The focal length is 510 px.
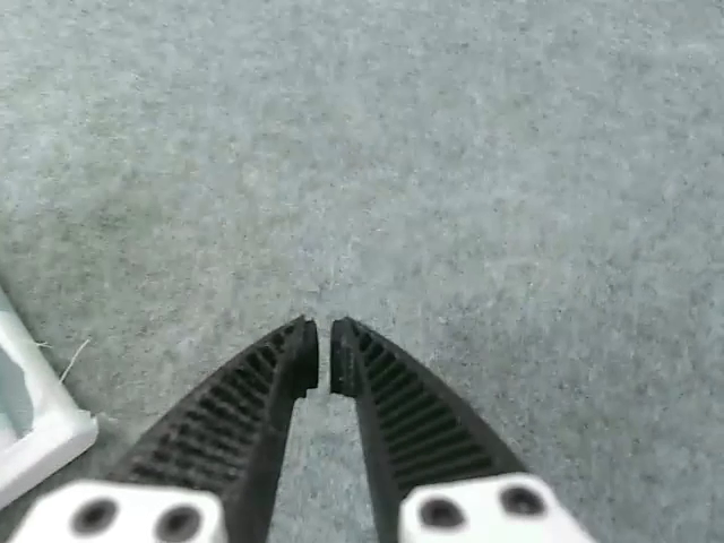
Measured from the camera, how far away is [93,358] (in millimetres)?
209

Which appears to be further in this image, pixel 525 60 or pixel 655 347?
pixel 525 60

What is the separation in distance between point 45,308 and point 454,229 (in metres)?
0.18

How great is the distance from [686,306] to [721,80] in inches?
6.00

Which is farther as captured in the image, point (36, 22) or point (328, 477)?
point (36, 22)

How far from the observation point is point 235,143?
25.8 cm

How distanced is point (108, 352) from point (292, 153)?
0.405 ft

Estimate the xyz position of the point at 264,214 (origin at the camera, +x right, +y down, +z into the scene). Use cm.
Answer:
(-4.3, -2.3, 24.1)

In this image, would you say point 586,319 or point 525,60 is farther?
point 525,60

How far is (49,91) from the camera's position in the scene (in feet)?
0.88

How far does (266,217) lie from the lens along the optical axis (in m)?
0.24

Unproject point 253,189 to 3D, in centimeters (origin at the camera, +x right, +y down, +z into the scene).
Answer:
(-4.9, -3.6, 24.6)

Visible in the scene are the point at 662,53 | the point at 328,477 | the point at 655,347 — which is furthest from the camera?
the point at 662,53

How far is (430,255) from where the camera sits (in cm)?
23.6

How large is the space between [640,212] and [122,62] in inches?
10.95

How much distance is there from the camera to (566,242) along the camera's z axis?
24.2cm

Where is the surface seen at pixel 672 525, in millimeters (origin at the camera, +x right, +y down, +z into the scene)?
(118, 98, 192)

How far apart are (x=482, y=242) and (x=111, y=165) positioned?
18.1 centimetres

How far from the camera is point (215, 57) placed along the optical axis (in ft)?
0.93

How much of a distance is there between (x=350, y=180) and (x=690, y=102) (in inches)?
7.77

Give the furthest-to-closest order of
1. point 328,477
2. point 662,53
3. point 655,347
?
point 662,53 → point 655,347 → point 328,477

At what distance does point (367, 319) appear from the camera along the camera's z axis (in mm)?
221

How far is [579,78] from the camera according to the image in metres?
0.29
